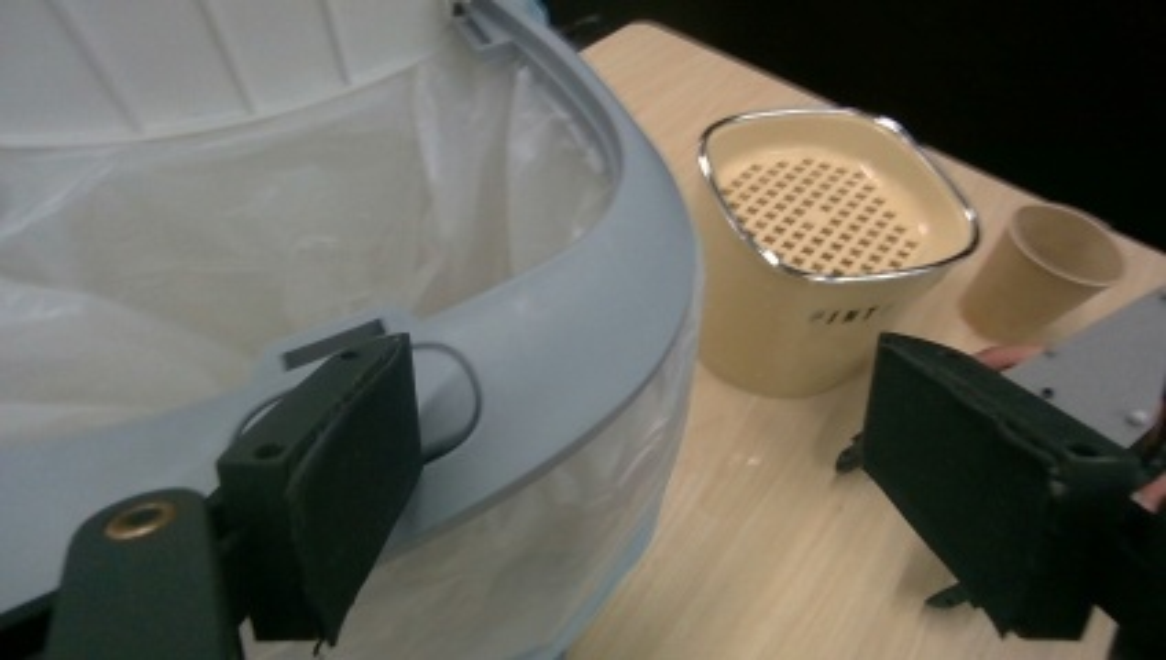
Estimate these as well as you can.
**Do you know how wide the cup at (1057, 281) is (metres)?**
0.066 m wide.

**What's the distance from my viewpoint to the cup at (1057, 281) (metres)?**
0.382 m, roughly.

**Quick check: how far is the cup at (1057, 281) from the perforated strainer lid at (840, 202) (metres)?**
About 0.155 m.

